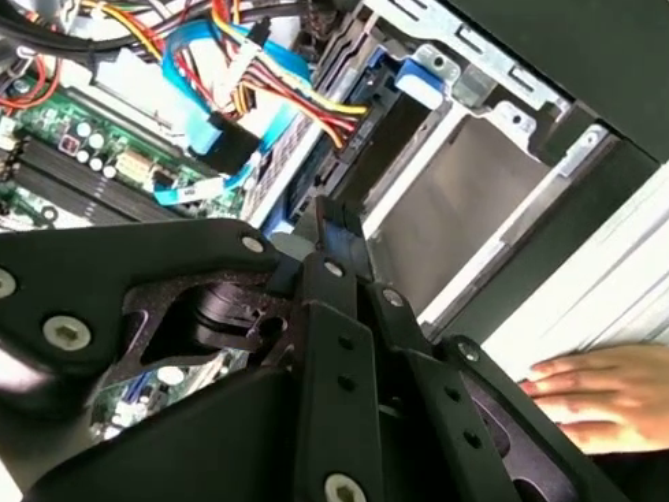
Input: Looking at this photo, what's the depth of the point at x=656, y=160?
Output: About 19.2 centimeters.
Input: What's the distance to the point at x=557, y=235 from the camera position?
Output: Estimated at 20.4 centimeters.
Input: I need the actual distance from the point at x=557, y=235 to the point at x=75, y=353, not the on-screen one.
Output: The distance is about 18.0 centimeters.
Input: What's the distance to the point at x=433, y=338 from the camera position?
Output: Depth: 22.3 centimeters.
Input: Which is nearer to us in this shot, the point at x=590, y=464 or the point at x=75, y=353?
Output: I'd say the point at x=75, y=353.
Input: What's the distance from my viewpoint to the point at x=193, y=106?
Output: I'd estimate 13.9 centimeters.
Input: Depth of the point at x=381, y=468 from the viewer?
Output: That's 7.1 centimeters.
Input: distance the point at x=590, y=464 and the point at x=656, y=160
Output: 12.8 centimeters or so.
